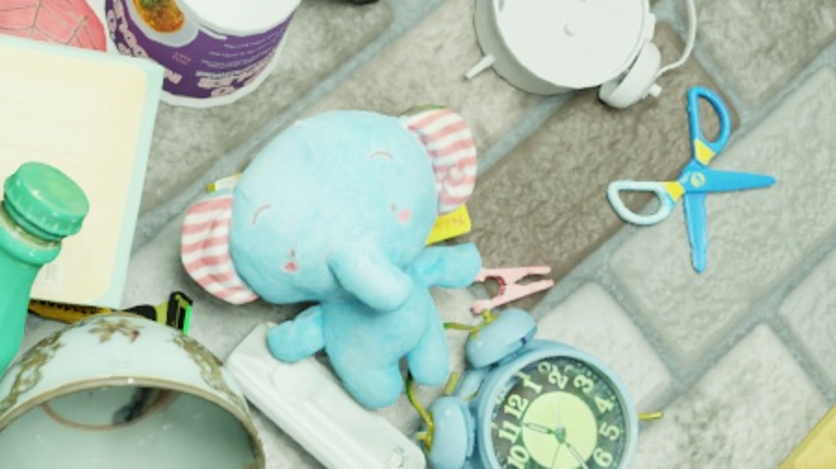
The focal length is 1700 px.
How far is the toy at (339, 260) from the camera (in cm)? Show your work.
Opposite edges: (181, 258), (481, 260)
Physical size parallel to the image plane ~ 17.4 cm
Size in pixels = sqrt((481 - 181)**2 + (260 - 258)**2) = 300 px
Distance = focal length * physical size / size in pixels = 1700 * 17.4 / 300 = 98.6 cm
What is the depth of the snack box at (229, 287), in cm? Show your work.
Opposite edges: (202, 195), (470, 230)
Physical size parallel to the image plane ~ 16.7 cm
Size in pixels = sqrt((470 - 202)**2 + (230 - 195)**2) = 270 px
Distance = focal length * physical size / size in pixels = 1700 * 16.7 / 270 = 105.1 cm
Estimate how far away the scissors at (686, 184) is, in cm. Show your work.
Opposite edges: (722, 96), (625, 221)
Physical size parallel to the image plane ~ 10.6 cm
Size in pixels = sqrt((722 - 625)**2 + (221 - 96)**2) = 158 px
Distance = focal length * physical size / size in pixels = 1700 * 10.6 / 158 = 114.1 cm
